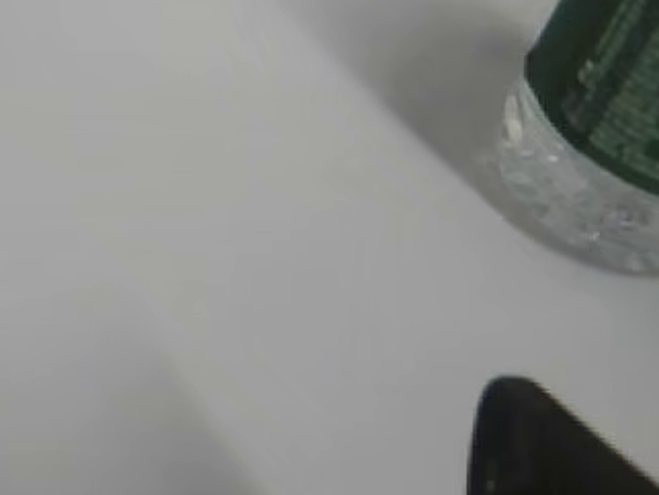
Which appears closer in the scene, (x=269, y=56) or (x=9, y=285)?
(x=9, y=285)

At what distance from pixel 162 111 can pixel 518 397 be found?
0.350 ft

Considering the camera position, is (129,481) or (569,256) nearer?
(129,481)

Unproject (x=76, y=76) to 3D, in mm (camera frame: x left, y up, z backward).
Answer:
(50, 34, -195)

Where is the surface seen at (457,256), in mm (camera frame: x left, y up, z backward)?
(-24, -2, -198)

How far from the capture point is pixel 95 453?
143 mm

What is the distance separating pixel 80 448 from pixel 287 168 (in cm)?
7.6

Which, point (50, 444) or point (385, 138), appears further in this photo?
point (385, 138)

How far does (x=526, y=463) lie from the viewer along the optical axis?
0.108 metres

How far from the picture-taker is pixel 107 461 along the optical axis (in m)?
0.143

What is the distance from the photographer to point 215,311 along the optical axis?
0.169 meters

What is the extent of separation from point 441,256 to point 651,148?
0.042 m

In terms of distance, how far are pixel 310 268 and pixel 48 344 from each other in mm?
51

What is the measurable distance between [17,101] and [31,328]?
0.174 feet

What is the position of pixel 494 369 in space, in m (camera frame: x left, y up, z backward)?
(-0.028, -0.021, -0.183)

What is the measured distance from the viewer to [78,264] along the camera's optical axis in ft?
0.543

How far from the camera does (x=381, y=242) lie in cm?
19.4

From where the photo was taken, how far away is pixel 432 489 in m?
0.163

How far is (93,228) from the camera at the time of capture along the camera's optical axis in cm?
17.2

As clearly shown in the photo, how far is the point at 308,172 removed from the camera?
0.199m

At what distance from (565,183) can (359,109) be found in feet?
0.154
